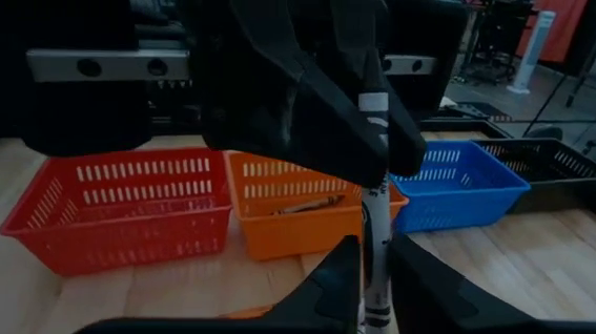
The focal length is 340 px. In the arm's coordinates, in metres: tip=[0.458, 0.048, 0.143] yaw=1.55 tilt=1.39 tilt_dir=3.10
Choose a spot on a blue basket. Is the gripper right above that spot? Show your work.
Blue basket: pixel (458, 171)
Where the gripper would land: (372, 247)
Error right in the image: about 0.162 m
Error up in the image: about 0.321 m
Image right, in the arm's axes = (cos(yaw), sin(yaw)) = (cos(1.55), sin(1.55)) = (0.021, 1.000)
Image up, in the arm's axes = (-sin(yaw), cos(yaw)) = (-1.000, 0.021)
Move = error right * image right + error up * image up = 0.162 * (0.021, 1.000) + 0.321 * (-1.000, 0.021) = (-0.318, 0.169) m
Target = tip + move = (0.458, 0.048) + (-0.318, 0.169) = (0.140, 0.217) m
Length of the move = sqrt((-0.318)^2 + 0.169^2) = 0.360 m
Lined up (within 0.02 m)? 0.360 >= 0.02, so no
